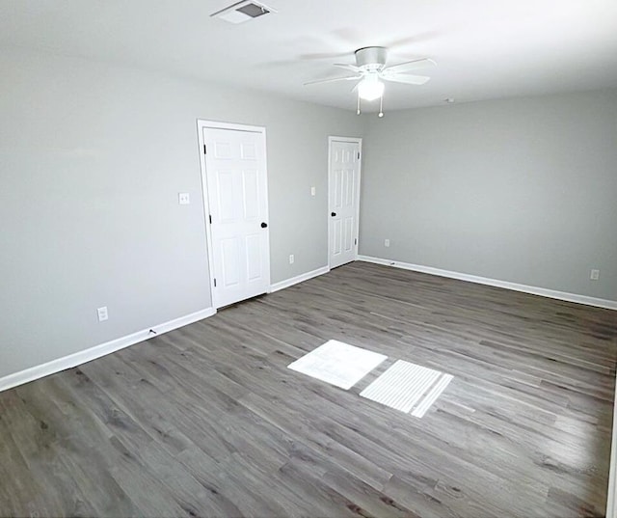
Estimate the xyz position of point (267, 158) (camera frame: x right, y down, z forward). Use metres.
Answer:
(-0.52, -1.28, 4.61)

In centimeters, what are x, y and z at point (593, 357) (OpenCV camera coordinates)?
(260, 90, 330)

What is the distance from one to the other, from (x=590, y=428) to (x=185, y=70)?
4209 mm

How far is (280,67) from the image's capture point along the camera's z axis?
313 cm

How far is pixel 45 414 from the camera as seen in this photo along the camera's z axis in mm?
2568

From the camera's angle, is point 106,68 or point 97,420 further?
point 106,68

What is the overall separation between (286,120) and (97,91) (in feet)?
7.60

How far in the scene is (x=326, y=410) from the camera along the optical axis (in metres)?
2.60

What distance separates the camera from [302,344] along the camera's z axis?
355 cm

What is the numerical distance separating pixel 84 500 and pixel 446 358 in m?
2.83

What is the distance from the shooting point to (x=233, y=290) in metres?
4.51

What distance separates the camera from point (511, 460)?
7.07 ft

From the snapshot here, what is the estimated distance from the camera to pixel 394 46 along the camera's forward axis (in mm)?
2600

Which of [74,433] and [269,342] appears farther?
[269,342]

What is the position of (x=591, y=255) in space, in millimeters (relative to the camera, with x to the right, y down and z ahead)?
(3473, -47, 4434)

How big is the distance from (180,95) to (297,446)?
10.9ft

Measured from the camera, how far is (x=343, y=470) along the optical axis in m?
2.09

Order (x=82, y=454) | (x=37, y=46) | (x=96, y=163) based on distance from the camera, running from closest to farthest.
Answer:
(x=82, y=454) < (x=37, y=46) < (x=96, y=163)

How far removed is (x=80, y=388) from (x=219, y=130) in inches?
111

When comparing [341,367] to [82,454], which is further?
[341,367]

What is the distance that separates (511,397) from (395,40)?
2.72 m

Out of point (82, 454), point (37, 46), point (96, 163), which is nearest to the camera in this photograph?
point (82, 454)

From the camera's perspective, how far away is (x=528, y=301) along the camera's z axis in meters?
4.65
